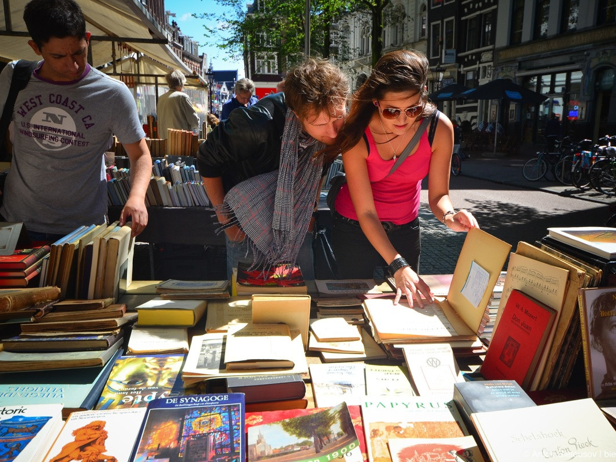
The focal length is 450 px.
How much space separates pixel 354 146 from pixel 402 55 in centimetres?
38

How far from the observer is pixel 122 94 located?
82.2 inches

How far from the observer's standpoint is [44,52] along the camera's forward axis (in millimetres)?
1899

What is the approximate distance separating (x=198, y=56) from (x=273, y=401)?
6316cm

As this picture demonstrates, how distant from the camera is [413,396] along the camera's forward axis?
124 centimetres

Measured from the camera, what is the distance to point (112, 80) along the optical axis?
212cm

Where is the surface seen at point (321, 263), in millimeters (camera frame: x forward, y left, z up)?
(3241, -96, -233)

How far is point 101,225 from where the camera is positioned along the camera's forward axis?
76.4 inches

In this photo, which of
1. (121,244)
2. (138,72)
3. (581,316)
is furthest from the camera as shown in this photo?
(138,72)

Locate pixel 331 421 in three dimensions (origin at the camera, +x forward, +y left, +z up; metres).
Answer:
(1.07, -0.05, -0.45)

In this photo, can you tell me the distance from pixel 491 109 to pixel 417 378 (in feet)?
73.8

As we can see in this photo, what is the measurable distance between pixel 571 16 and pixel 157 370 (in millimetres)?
20528

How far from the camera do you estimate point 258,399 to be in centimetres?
120

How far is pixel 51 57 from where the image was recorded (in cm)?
190

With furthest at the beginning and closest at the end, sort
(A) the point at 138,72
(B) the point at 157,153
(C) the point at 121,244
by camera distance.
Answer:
1. (A) the point at 138,72
2. (B) the point at 157,153
3. (C) the point at 121,244

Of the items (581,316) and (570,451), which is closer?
(570,451)

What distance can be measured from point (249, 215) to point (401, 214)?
697mm

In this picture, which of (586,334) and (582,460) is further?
(586,334)

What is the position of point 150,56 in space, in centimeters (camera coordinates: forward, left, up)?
(1000, 343, 381)

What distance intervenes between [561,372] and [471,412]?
0.35 m

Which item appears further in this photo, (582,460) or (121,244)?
(121,244)

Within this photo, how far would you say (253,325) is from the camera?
1.49 metres

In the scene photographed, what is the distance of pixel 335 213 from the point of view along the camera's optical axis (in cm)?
220
